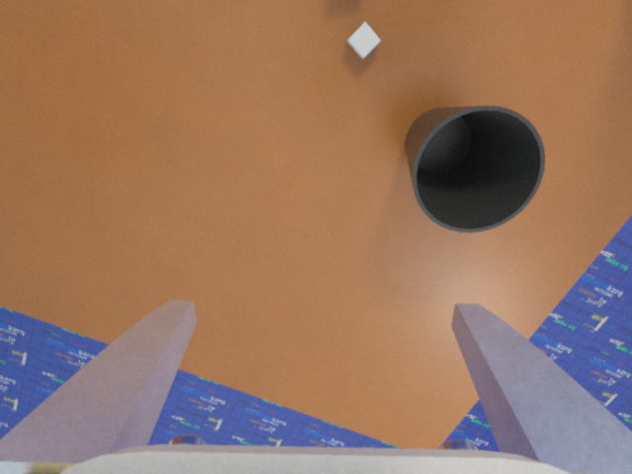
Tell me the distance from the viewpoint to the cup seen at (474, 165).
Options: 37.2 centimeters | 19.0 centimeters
37.2 centimeters
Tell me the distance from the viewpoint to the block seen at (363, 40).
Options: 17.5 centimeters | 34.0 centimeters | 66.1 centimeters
34.0 centimeters
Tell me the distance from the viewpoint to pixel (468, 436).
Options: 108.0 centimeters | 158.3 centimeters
158.3 centimeters
